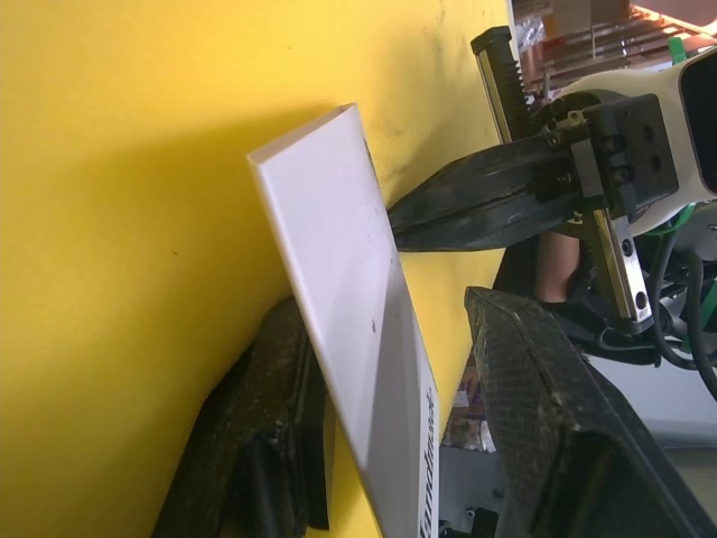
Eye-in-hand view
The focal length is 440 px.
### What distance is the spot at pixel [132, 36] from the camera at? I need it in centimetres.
about 6.0 cm

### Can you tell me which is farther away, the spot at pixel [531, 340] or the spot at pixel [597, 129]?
the spot at pixel [597, 129]

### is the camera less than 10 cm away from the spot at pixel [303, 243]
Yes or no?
yes

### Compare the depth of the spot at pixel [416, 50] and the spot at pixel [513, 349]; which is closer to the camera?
the spot at pixel [513, 349]

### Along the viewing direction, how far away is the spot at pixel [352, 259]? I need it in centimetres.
about 6.8 cm

